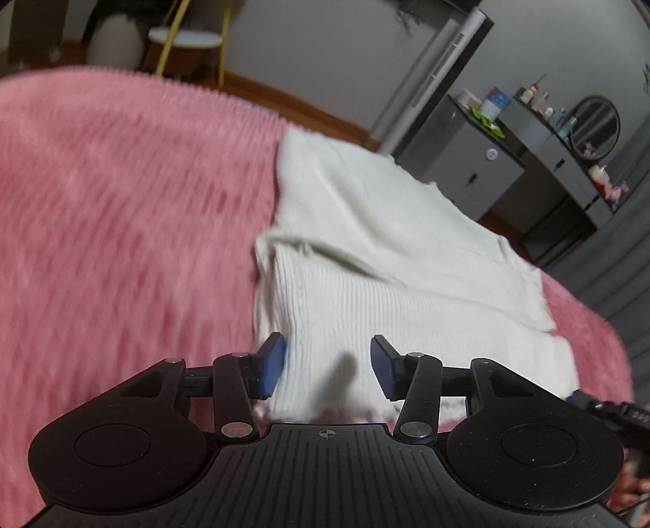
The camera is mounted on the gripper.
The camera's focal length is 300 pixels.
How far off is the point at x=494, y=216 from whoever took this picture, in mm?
1884 millimetres.

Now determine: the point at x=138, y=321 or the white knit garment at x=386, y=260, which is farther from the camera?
The white knit garment at x=386, y=260.

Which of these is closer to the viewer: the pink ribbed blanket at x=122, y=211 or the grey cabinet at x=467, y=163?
The pink ribbed blanket.

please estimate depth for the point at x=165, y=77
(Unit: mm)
1251 millimetres.

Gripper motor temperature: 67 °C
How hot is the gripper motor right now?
The gripper motor is at 67 °C.

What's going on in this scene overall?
A black two-fingered gripper is held over a bed with a textured pink cover, where a white ribbed piece of clothing lies folded. Behind the bed are a grey dressing table with toiletries and a mirror, a grey curtain, and a white-topped stool with yellow legs.

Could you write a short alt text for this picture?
A black robotic gripper faces a folded white ribbed garment on a fuzzy pink bed cover.

